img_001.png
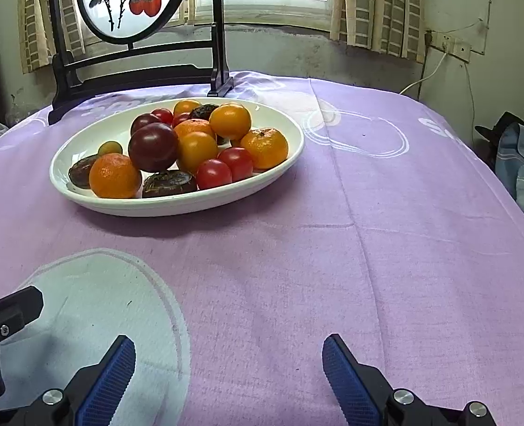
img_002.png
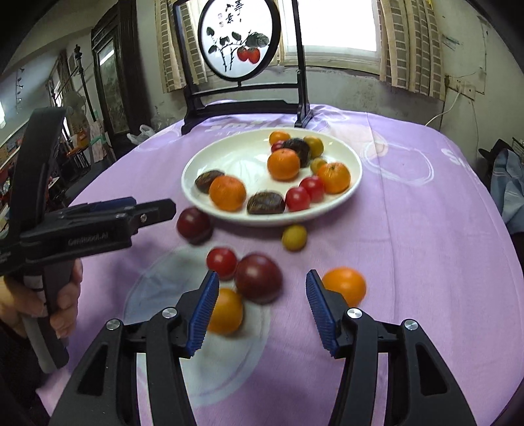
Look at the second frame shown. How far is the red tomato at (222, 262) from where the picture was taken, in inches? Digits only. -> 6.8
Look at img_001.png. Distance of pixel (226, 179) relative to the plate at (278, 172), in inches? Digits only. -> 1.6
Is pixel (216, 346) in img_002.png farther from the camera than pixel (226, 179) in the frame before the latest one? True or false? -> false
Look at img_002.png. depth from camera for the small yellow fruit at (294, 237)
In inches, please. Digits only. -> 7.5
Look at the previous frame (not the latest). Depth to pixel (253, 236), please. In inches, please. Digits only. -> 8.1
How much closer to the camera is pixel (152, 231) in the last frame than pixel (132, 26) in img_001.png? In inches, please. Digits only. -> 6.5
